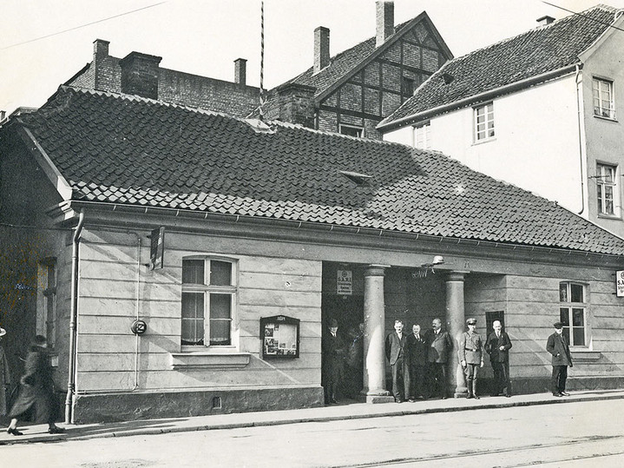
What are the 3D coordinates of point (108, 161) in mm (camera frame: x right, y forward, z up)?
(-4065, 15494, 1436)

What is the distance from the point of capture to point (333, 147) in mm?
21047

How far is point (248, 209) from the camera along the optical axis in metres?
15.9

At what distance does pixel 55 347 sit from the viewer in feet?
49.1

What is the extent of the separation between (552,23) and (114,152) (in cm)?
1913

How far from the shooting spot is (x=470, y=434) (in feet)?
39.3

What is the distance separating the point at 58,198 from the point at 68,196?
1.25 metres

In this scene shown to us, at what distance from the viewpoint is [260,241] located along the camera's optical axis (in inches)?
636

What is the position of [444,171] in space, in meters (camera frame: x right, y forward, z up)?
(3.84, 22.45, 1.81)

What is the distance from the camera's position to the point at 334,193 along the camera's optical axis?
18265 millimetres

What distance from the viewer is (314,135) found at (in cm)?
2127

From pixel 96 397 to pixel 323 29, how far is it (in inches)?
1030

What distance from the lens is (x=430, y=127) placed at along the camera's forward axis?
29747mm

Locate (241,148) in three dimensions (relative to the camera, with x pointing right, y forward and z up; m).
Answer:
(-1.68, 18.63, 2.06)

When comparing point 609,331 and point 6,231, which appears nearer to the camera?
point 6,231

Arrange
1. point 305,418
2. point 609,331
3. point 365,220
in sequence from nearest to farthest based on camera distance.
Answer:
point 305,418, point 365,220, point 609,331

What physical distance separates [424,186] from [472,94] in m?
8.29

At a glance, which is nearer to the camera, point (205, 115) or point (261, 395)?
point (261, 395)

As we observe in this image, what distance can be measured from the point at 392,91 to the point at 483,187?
36.5 ft

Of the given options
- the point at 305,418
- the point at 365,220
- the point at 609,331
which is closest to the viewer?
the point at 305,418

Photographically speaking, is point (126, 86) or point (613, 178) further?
point (613, 178)

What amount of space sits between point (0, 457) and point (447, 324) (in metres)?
11.6

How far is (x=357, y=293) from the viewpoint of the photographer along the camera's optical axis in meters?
19.2
